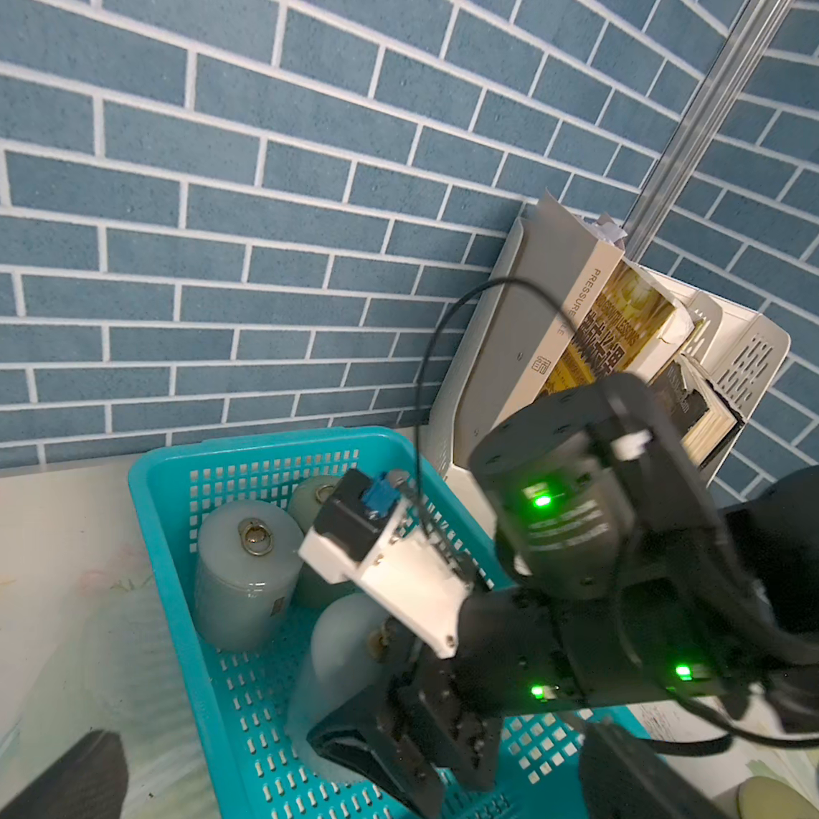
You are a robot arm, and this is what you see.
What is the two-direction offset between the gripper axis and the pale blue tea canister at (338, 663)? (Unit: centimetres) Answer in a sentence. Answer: Aligning the claw with the pale blue tea canister at (338, 663) in the gripper's frame takes 0.8 cm to the left and 13.3 cm down.
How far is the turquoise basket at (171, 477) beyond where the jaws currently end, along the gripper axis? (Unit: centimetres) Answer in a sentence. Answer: The turquoise basket at (171, 477) lies ahead of the gripper tips, along the gripper axis, by 26.8 cm.
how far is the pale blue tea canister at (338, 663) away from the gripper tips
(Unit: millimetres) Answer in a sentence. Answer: The distance separating the pale blue tea canister at (338, 663) from the fingertips is 189 mm.
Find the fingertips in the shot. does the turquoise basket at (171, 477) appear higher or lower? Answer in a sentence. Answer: The turquoise basket at (171, 477) is higher in the shot.
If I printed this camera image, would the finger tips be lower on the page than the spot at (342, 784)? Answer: No.
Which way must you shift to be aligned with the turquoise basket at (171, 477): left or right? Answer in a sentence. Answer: The lateral correction needed for the turquoise basket at (171, 477) is to the left.
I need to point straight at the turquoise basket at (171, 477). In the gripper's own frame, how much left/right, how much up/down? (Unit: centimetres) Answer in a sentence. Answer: To line the gripper up with the turquoise basket at (171, 477) in its own frame, it should move 14.1 cm to the left and 9.3 cm down.
